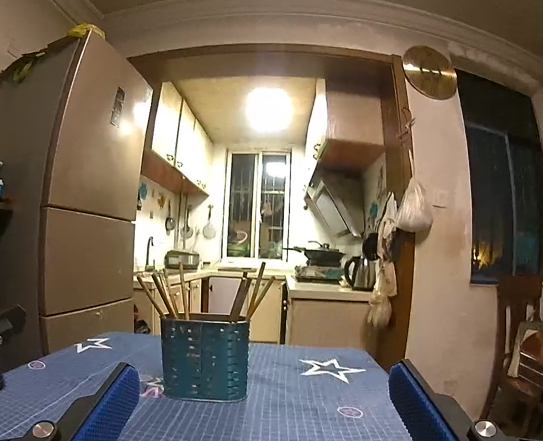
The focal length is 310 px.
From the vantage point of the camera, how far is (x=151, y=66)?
5.370 feet

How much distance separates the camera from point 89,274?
3.214 ft

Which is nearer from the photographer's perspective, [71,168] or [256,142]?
[71,168]

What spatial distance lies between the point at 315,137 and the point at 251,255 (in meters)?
1.807

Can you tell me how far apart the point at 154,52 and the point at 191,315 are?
1.688 metres

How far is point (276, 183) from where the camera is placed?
381.2cm

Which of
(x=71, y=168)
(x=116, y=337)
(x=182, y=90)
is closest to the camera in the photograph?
(x=116, y=337)

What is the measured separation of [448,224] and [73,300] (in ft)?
5.488

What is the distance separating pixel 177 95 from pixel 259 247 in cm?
204.5

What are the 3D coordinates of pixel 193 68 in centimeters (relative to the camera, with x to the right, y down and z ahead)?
(-46.0, -94.6, 170.3)

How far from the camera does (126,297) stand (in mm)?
1230

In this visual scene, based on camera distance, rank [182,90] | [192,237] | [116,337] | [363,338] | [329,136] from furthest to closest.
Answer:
[192,237] > [182,90] > [329,136] > [363,338] > [116,337]

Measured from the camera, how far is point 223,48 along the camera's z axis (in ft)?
5.114

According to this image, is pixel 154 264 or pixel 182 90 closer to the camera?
pixel 182 90

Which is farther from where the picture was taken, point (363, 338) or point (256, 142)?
point (256, 142)

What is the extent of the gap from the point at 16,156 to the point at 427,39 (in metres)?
2.204

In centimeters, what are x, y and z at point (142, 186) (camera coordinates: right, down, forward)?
(-117.1, -34.5, 267.6)

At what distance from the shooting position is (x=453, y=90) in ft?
4.844

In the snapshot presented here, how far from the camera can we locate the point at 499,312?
1.309 m

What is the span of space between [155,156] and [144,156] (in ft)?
0.274

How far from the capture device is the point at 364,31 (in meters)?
1.548

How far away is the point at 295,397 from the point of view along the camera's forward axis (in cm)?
47.0

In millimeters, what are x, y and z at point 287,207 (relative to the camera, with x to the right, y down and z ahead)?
(188, -154, 3770)
